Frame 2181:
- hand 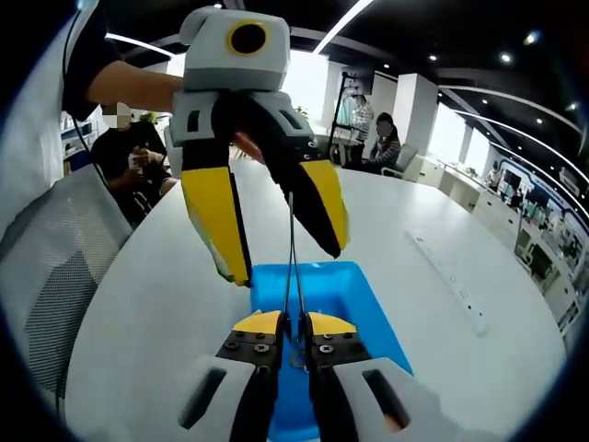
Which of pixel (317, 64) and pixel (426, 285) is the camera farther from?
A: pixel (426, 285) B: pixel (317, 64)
B
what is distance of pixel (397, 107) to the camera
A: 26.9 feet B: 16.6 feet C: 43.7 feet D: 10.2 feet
D
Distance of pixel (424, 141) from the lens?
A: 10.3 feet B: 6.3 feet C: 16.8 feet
A
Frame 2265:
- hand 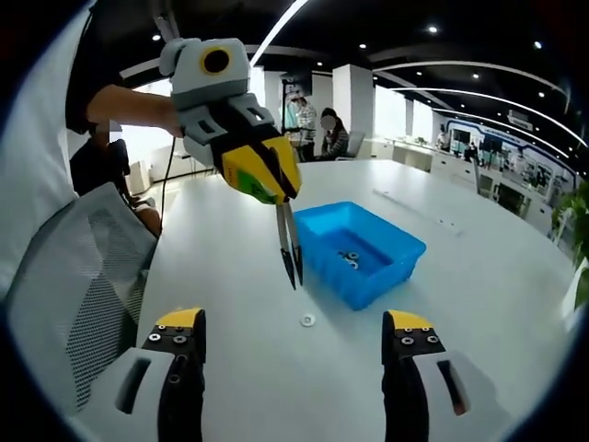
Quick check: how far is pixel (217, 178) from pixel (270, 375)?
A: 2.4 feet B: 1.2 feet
A
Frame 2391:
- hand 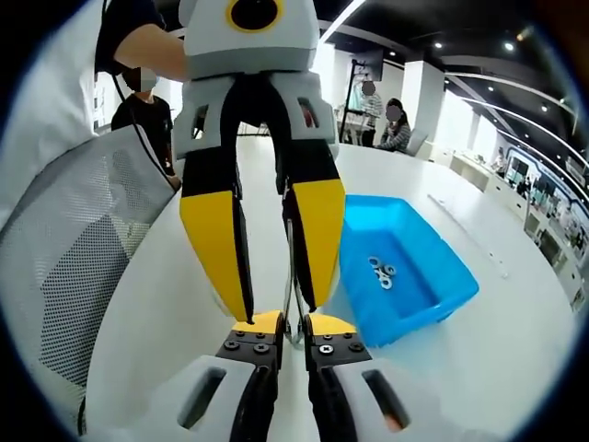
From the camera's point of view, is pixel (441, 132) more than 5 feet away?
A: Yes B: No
A
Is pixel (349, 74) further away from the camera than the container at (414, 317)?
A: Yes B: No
A
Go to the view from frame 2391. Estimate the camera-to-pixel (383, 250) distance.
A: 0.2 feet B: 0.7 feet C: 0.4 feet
B
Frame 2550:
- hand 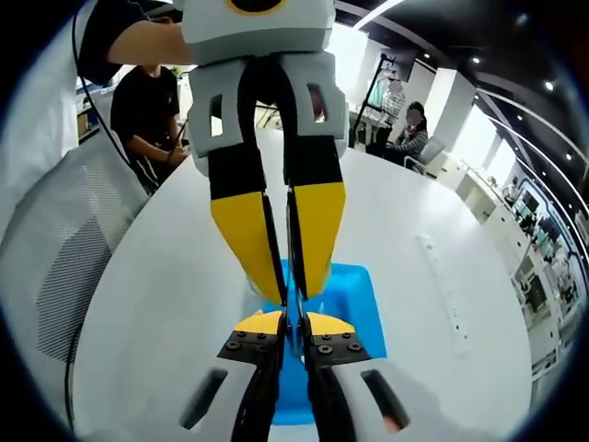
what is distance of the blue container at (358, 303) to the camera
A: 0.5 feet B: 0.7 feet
B
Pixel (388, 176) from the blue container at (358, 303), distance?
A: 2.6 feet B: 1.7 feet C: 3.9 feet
B
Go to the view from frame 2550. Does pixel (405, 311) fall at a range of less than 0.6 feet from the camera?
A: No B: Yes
A
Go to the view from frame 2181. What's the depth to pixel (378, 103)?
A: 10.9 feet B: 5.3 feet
A
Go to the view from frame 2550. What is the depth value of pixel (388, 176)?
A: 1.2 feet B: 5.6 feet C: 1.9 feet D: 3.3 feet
C
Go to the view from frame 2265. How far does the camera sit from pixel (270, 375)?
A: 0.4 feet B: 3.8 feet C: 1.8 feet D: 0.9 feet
A
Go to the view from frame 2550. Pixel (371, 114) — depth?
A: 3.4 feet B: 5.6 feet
B
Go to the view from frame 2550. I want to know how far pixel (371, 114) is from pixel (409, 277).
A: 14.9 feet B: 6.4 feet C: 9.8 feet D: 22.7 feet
B
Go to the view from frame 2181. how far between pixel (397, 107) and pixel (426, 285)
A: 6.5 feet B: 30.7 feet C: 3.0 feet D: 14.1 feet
D
